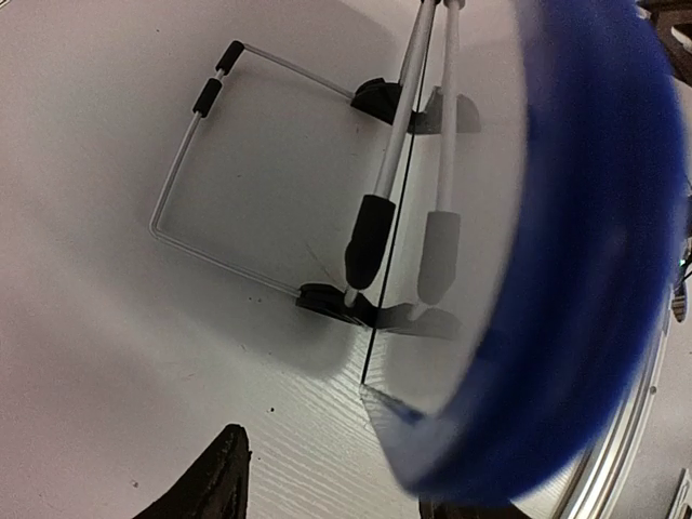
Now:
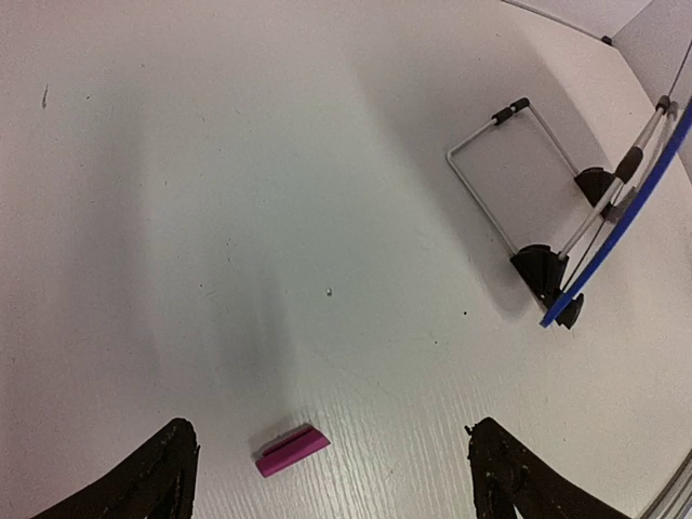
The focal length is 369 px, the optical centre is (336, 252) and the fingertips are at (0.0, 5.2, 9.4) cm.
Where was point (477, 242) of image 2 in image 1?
[242, 318]
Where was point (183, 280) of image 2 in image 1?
out of view
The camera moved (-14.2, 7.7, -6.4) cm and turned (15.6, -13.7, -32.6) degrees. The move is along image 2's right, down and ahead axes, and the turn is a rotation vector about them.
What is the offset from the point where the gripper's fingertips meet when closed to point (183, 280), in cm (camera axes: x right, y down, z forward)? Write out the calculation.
Same point in image 1: out of view, so can't triangulate
Depth by eye ≈ 20.1 cm
Right of the camera ≈ -8.9 cm
Down from the camera ≈ 1.6 cm
Offset = (right, down, depth) - fingertips = (-8.9, 1.6, 20.1) - (0.0, 5.2, 9.4) = (-8.9, -3.6, 10.7) cm
If I closed now, would that point be between the fingertips? no
